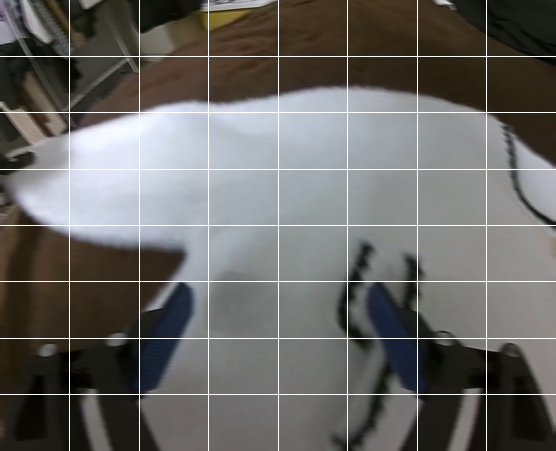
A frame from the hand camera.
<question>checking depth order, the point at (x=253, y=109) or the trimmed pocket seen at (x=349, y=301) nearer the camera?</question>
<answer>trimmed pocket seen at (x=349, y=301)</answer>
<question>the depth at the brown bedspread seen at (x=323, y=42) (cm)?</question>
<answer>29.6</answer>
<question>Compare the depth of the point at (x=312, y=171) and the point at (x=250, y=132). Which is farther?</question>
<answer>point at (x=250, y=132)</answer>
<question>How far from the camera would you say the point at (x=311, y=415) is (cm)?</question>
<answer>10.6</answer>
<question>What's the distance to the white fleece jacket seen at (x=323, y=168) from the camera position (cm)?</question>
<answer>17.4</answer>
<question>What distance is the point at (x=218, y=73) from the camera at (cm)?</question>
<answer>28.4</answer>
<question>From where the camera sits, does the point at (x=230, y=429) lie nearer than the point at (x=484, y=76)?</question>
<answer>Yes</answer>
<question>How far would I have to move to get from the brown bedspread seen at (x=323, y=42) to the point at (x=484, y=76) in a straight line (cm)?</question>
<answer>23.1</answer>
